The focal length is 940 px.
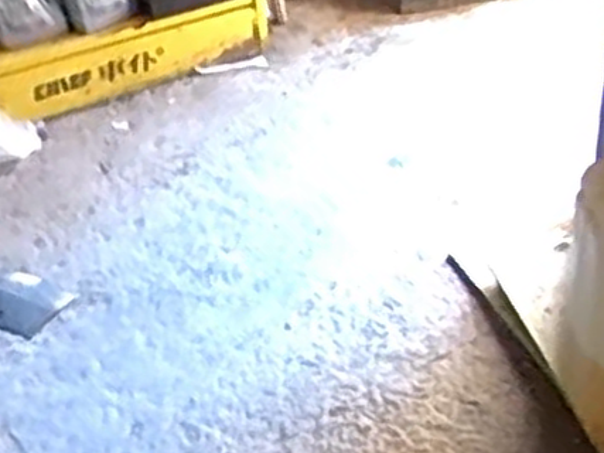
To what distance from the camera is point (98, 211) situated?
1.710m

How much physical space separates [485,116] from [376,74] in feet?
0.840

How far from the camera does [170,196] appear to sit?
5.689ft

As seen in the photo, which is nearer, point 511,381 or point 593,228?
point 593,228

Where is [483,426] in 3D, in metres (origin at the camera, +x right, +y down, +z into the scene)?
(0.240, 0.265, 1.225)

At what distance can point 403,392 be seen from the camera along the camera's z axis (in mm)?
1292

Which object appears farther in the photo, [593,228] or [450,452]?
[450,452]

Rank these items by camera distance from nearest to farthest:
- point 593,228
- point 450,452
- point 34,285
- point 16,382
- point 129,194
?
point 593,228, point 450,452, point 16,382, point 34,285, point 129,194

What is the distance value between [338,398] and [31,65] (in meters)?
0.996

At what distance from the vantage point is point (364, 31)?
2140 mm

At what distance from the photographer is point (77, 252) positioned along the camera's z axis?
1.613m

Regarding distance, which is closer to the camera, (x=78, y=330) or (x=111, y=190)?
(x=78, y=330)

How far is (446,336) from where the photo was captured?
136.6 cm

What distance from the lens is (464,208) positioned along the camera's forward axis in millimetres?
1640

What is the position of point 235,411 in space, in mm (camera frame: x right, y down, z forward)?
(-91, 255, 1300)

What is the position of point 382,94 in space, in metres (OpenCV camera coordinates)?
(0.171, -0.279, 1.992)

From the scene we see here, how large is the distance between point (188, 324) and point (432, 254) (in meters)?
0.405

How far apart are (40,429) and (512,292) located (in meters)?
0.702

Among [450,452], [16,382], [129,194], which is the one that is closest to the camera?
[450,452]

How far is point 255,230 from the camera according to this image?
5.352 feet

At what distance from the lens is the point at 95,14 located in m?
1.897

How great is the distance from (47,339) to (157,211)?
34.2cm

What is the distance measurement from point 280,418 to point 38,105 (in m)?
0.928
